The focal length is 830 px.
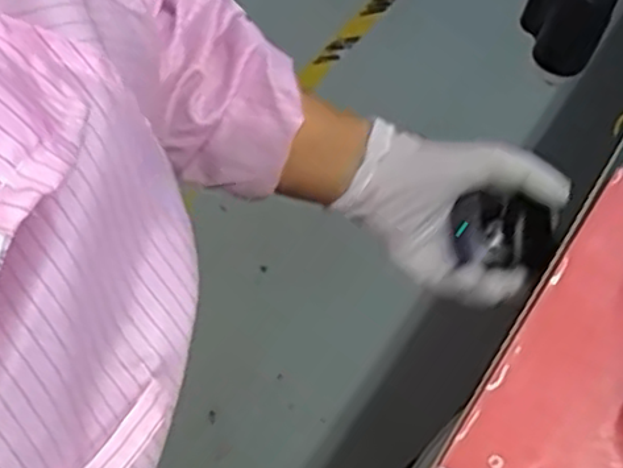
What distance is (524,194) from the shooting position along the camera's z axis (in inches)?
20.30

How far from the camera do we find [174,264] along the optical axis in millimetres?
264

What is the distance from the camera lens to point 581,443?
36.7 cm

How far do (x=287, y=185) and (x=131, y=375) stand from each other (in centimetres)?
28.7

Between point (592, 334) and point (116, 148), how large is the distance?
0.26 meters

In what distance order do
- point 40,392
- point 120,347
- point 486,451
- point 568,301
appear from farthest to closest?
point 568,301 → point 486,451 → point 120,347 → point 40,392

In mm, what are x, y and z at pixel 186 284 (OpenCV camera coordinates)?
(-40, 16, 266)

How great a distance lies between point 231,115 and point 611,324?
23.5 centimetres

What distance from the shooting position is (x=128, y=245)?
0.25 m

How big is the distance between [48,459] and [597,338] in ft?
0.90

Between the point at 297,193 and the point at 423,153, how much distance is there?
0.274 ft

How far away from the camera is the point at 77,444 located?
0.24m

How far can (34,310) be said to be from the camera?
0.740ft

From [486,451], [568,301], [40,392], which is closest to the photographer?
[40,392]

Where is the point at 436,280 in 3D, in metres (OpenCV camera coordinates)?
(0.079, 0.029, 0.530)

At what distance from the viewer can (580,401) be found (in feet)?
1.25

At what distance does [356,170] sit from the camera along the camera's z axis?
0.51 meters

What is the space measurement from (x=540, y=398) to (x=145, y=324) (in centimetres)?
20.6

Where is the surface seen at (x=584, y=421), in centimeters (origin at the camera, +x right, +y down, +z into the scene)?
(12.2, 8.4, 37.4)

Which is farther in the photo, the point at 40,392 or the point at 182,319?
the point at 182,319

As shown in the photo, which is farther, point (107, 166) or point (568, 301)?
point (568, 301)

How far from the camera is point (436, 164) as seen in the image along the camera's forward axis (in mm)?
525

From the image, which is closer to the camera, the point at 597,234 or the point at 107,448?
the point at 107,448
